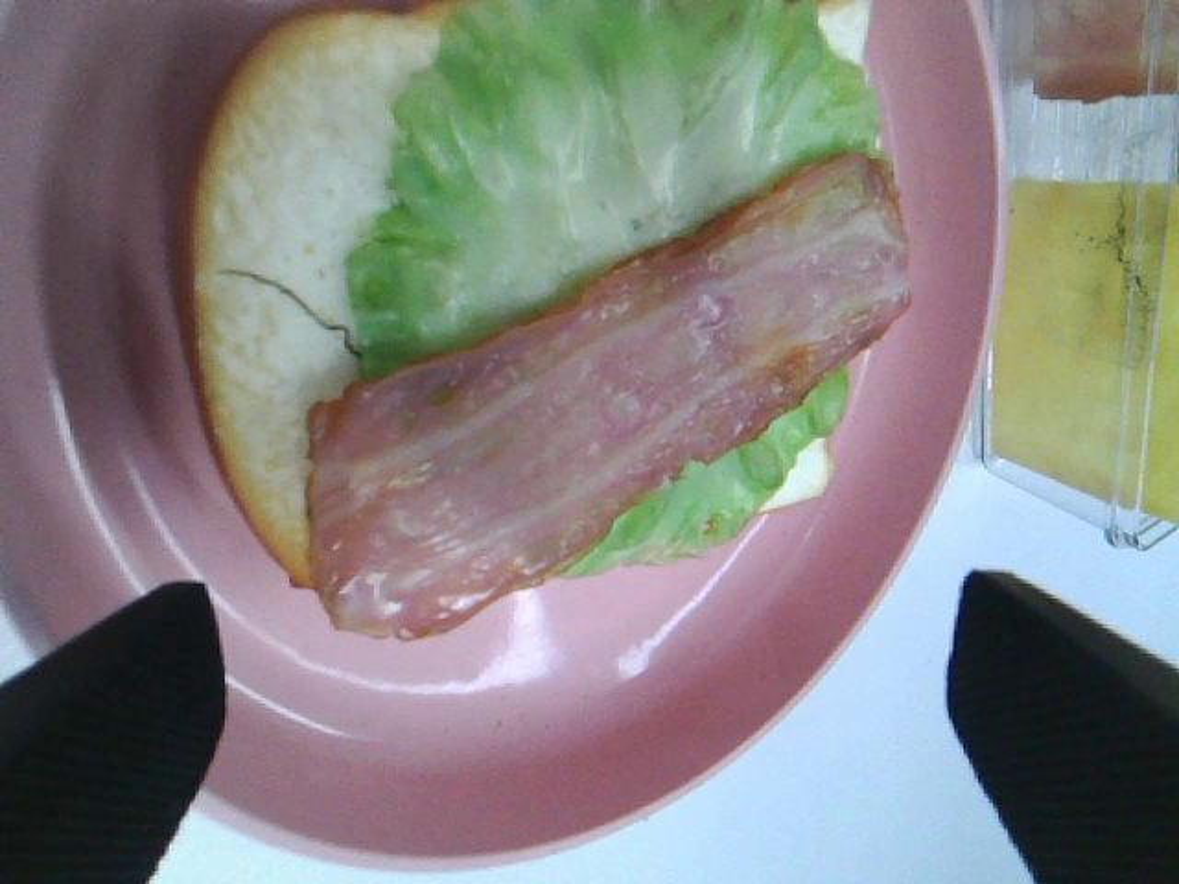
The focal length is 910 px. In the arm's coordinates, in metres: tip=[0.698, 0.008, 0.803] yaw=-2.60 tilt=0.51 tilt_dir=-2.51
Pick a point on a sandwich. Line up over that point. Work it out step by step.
Sandwich: pixel (439, 183)
Where the gripper would land: (473, 530)
Offset right in the image ~ -0.001 m
Offset up in the image ~ 0.055 m
Image right, in the arm's axes = (cos(yaw), sin(yaw)) = (cos(-2.60), sin(-2.60)) = (-0.857, -0.516)
Image up, in the arm's axes = (-sin(yaw), cos(yaw)) = (0.516, -0.857)
Move = offset right * image right + offset up * image up = -0.001 * (-0.857, -0.516) + 0.055 * (0.516, -0.857) = (0.029, -0.047) m
Target = tip + move = (0.698, 0.008) + (0.029, -0.047) = (0.727, -0.039) m
Length of the move = sqrt(0.029**2 + (-0.047)**2) = 0.055 m
Lined up already (within 0.02 m)? 0.055 >= 0.02, so no
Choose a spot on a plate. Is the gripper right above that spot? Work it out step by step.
Plate: pixel (518, 735)
Where the gripper would land: (473, 530)
Offset right in the image ~ 0.021 m
Offset up in the image ~ -0.065 m
Image right, in the arm's axes = (cos(yaw), sin(yaw)) = (cos(-2.60), sin(-2.60)) = (-0.857, -0.516)
Image up, in the arm's axes = (-sin(yaw), cos(yaw)) = (0.516, -0.857)
Move = offset right * image right + offset up * image up = 0.021 * (-0.857, -0.516) + (-0.065) * (0.516, -0.857) = (-0.052, 0.045) m
Target = tip + move = (0.698, 0.008) + (-0.052, 0.045) = (0.646, 0.053) m
Length of the move = sqrt((-0.052)**2 + 0.045**2) = 0.069 m
Lined up (within 0.02 m)? 0.069 >= 0.02, so no
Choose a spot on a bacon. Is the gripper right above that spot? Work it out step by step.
Bacon: pixel (472, 470)
Where the gripper would land: (473, 530)
Offset right in the image ~ 0.001 m
Offset up in the image ~ 0.009 m
Image right, in the arm's axes = (cos(yaw), sin(yaw)) = (cos(-2.60), sin(-2.60)) = (-0.857, -0.516)
Image up, in the arm's axes = (-sin(yaw), cos(yaw)) = (0.516, -0.857)
Move = offset right * image right + offset up * image up = 0.001 * (-0.857, -0.516) + 0.009 * (0.516, -0.857) = (0.004, -0.008) m
Target = tip + move = (0.698, 0.008) + (0.004, -0.008) = (0.702, 0.000) m
Length of the move = sqrt(0.004**2 + (-0.008)**2) = 0.009 m
Lined up (within 0.02 m)? 0.009 < 0.02, so yes
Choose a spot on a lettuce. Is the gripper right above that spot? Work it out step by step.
Lettuce: pixel (575, 133)
Where the gripper would land: (473, 530)
Offset right in the image ~ 0.024 m
Offset up in the image ~ 0.063 m
Image right, in the arm's axes = (cos(yaw), sin(yaw)) = (cos(-2.60), sin(-2.60)) = (-0.857, -0.516)
Image up, in the arm's axes = (-sin(yaw), cos(yaw)) = (0.516, -0.857)
Move = offset right * image right + offset up * image up = 0.024 * (-0.857, -0.516) + 0.063 * (0.516, -0.857) = (0.012, -0.066) m
Target = tip + move = (0.698, 0.008) + (0.012, -0.066) = (0.710, -0.058) m
Length of the move = sqrt(0.012**2 + (-0.066)**2) = 0.067 m
Lined up (within 0.02 m)? 0.067 >= 0.02, so no
